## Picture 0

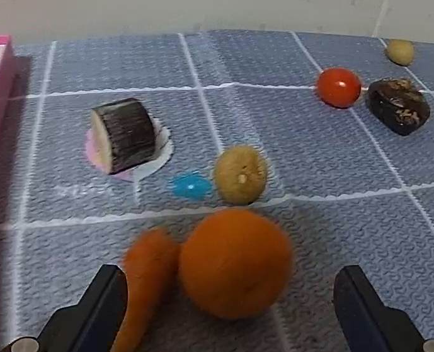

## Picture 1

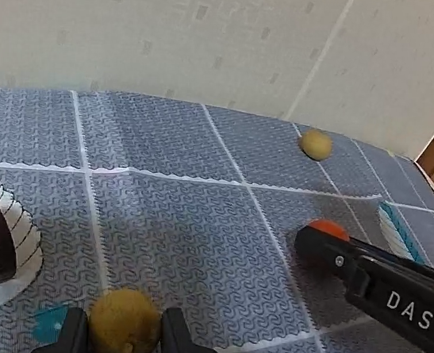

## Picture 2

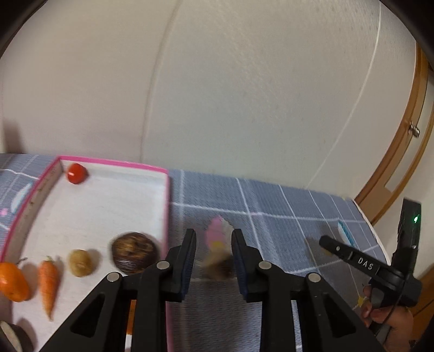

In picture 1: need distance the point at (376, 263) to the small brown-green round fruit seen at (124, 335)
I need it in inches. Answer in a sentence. Between the point at (376, 263) and the small brown-green round fruit seen at (124, 335), the distance is 4.5 inches.
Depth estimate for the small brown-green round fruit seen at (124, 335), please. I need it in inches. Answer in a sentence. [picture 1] The photo places the small brown-green round fruit seen at (124, 335) at a depth of 3.9 inches.
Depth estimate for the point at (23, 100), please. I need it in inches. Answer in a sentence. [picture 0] By my estimate, the point at (23, 100) is 8.8 inches from the camera.
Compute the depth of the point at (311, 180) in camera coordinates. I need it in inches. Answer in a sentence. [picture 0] The range from the camera to the point at (311, 180) is 8.0 inches.
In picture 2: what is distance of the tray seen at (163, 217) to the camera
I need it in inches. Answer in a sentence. The tray seen at (163, 217) has a depth from the camera of 6.8 inches.
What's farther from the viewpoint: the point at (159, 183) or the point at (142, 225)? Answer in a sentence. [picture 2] Comparing the point at (142, 225) and the point at (159, 183), the more distant object is the point at (159, 183).
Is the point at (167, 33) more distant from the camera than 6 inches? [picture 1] Yep
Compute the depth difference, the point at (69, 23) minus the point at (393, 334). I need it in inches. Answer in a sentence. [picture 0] The point at (69, 23) is more remote from the camera than the point at (393, 334) by 8.1 inches.
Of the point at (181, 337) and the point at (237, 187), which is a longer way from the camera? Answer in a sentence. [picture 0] When the point at (181, 337) and the point at (237, 187) are compared by camera distance, the farther is the point at (237, 187).
